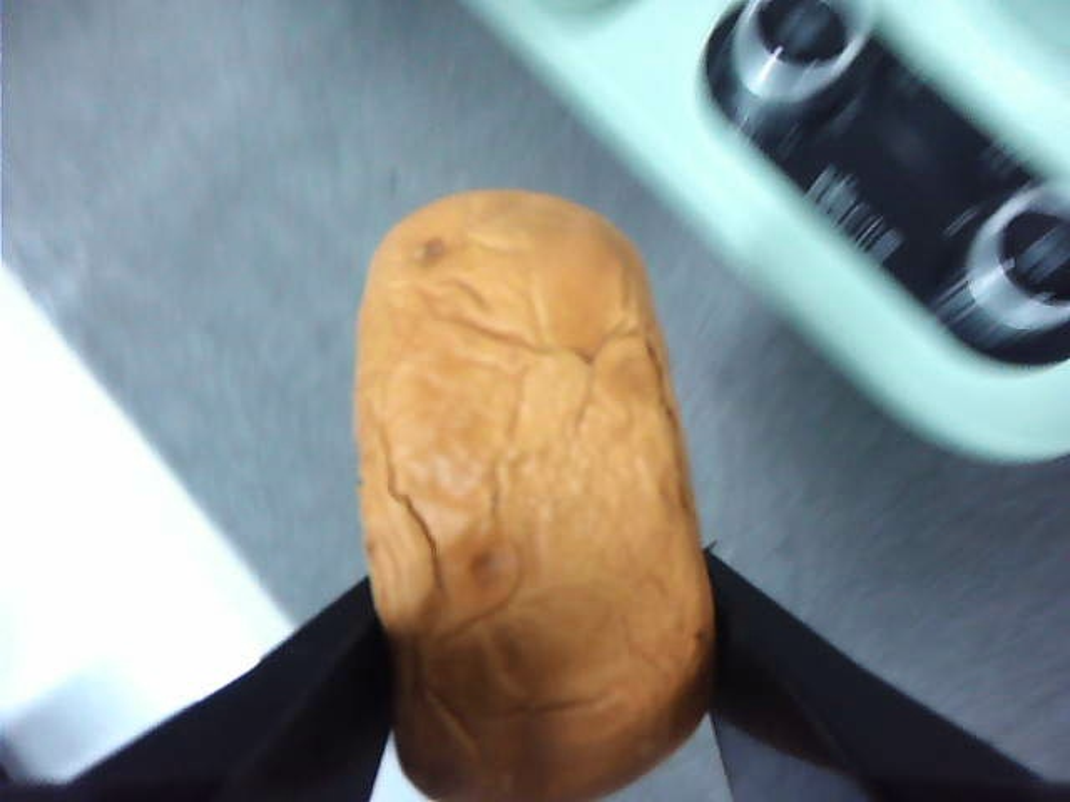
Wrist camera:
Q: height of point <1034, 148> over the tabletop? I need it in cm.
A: 5.8 centimetres
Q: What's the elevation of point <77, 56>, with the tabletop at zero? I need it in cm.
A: 0.0 centimetres
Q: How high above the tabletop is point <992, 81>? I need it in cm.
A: 5.9 centimetres
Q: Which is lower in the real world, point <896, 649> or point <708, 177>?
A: Point <896, 649>
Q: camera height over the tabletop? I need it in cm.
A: 27.5 centimetres
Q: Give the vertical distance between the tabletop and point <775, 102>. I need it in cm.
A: 7.2 centimetres
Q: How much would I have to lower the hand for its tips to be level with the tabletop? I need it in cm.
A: 15.2 centimetres
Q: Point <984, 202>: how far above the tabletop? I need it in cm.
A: 6.1 centimetres
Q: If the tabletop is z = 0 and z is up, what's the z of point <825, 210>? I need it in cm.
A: 5.9 centimetres
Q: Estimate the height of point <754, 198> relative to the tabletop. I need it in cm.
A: 5.8 centimetres
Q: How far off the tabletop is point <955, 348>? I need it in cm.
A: 5.8 centimetres
